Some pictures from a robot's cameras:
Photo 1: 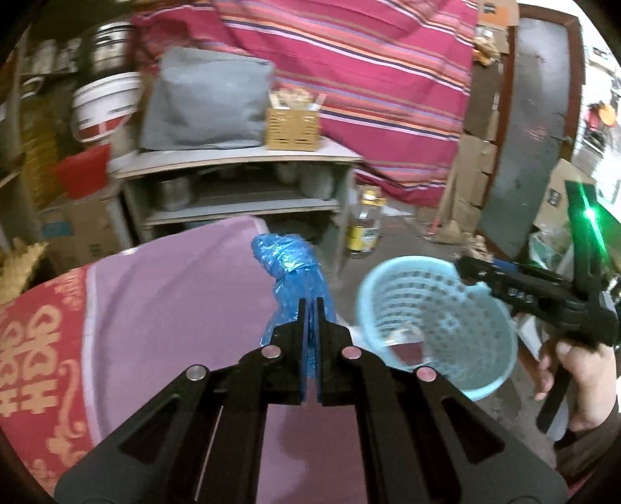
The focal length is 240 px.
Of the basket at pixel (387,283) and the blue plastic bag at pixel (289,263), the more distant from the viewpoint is the basket.
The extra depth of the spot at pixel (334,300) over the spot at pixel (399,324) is 532mm.
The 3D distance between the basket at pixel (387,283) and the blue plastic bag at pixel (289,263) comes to 245mm.
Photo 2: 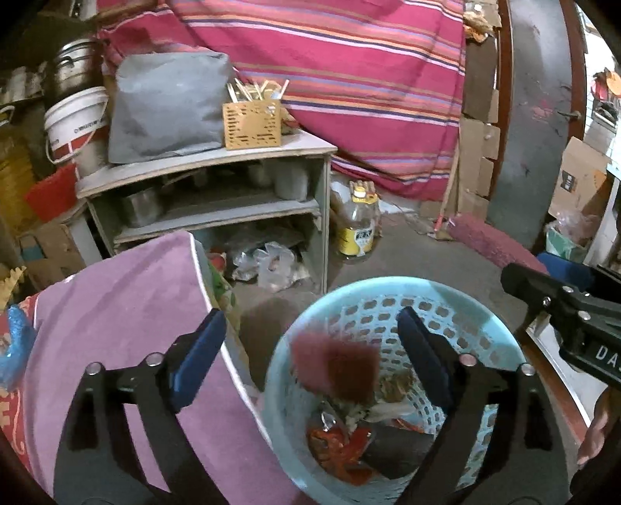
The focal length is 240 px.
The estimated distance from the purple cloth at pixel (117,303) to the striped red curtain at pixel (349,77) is 1042mm.
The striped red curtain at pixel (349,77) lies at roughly 799mm from the camera.
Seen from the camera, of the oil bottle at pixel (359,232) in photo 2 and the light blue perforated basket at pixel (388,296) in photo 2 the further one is the oil bottle.
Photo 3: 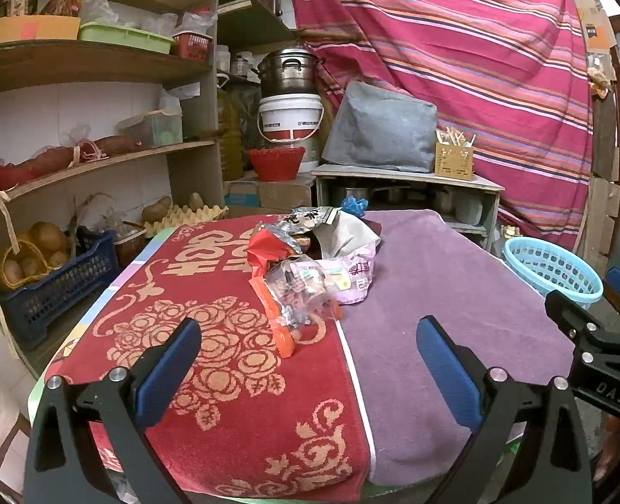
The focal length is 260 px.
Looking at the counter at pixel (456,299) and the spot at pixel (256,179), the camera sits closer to the counter at pixel (456,299).
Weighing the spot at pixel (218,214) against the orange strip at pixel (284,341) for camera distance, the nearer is the orange strip at pixel (284,341).
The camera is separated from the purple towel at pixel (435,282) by 363mm.
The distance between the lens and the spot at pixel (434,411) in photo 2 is 257mm.
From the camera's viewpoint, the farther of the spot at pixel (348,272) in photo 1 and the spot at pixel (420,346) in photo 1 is the spot at pixel (348,272) in photo 1.
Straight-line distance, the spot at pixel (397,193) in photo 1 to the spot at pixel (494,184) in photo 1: 737mm.
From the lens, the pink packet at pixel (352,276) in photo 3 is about 328mm away.
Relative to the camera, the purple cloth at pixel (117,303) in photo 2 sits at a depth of 227mm.
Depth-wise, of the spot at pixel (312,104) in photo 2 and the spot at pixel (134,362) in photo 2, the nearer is the spot at pixel (134,362) in photo 2.
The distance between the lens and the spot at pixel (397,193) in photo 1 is 1346mm.
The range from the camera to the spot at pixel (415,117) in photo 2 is 976mm.
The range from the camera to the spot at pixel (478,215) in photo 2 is 1280mm.
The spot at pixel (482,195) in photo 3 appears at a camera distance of 889mm.
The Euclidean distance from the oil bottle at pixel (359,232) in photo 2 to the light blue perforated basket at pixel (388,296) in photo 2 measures 741mm.
